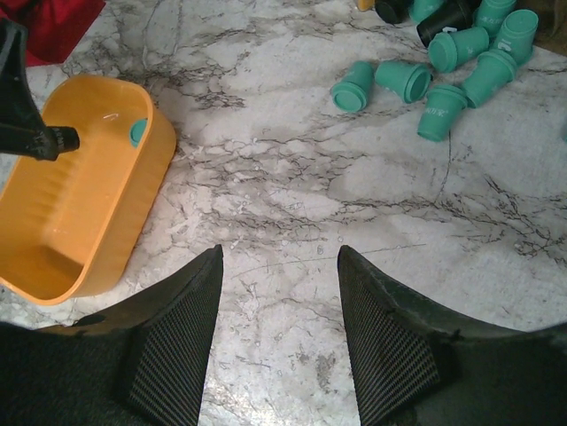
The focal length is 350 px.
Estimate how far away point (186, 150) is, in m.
0.407
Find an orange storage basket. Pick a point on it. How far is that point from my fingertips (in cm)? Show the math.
Where the fingertips would meet: at (271, 257), depth ≈ 14.9 cm
Orange storage basket: at (73, 212), depth ≈ 43.4 cm
Ahead = object depth − fingertip depth = 43.4 − 14.9 = 28.5 cm
Right of the fingertips ≈ -26.0 cm
Down from the fingertips ≈ -2.1 cm
Distance = √(ahead² + right² + down²) = √(28.5² + (-26.0)² + (-2.1)²) = 38.6 cm
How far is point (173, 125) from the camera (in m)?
0.421
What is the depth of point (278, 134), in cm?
37.5
